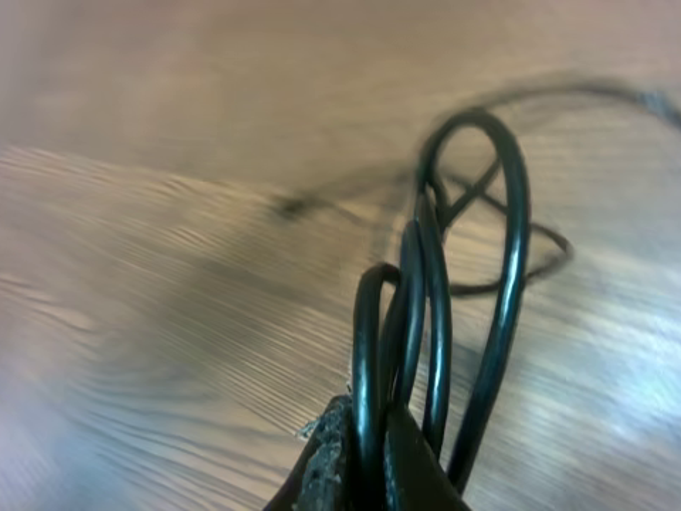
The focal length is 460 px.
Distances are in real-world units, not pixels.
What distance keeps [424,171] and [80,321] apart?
1.248ft

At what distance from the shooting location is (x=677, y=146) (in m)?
0.226

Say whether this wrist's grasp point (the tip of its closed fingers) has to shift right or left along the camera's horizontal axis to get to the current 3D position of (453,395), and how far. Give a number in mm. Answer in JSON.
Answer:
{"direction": "right", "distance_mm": 55}

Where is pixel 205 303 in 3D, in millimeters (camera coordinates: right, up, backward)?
(-109, -39, -387)

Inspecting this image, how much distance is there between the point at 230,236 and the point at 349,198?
0.388ft

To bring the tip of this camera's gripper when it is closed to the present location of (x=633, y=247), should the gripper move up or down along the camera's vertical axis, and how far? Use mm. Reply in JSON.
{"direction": "up", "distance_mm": 38}

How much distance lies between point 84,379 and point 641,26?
51.9cm

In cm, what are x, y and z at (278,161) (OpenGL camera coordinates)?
(-5.1, 7.9, -39.3)

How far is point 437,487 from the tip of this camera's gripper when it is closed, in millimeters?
37

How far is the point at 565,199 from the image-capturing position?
0.250 m

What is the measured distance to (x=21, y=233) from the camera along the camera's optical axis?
0.620 metres

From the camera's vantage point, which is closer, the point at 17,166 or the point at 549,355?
the point at 549,355

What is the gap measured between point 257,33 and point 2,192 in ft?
1.576

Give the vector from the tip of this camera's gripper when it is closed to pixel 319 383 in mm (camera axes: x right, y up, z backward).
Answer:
(-21, -49, -207)

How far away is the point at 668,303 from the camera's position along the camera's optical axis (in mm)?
207

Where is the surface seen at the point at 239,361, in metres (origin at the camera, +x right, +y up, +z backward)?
(-0.074, -0.078, -0.347)

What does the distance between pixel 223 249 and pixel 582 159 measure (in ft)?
0.921

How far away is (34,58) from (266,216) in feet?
2.239

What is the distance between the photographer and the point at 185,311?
39.8cm

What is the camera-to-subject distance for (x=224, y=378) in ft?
1.143

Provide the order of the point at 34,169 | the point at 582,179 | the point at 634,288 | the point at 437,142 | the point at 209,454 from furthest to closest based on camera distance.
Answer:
the point at 34,169 → the point at 209,454 → the point at 437,142 → the point at 582,179 → the point at 634,288

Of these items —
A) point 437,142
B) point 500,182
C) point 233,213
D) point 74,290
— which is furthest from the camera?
point 74,290

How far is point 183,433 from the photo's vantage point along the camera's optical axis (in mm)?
354

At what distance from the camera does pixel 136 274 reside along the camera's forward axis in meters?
0.452

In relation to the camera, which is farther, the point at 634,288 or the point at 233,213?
the point at 233,213

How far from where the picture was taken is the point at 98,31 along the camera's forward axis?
0.712 meters
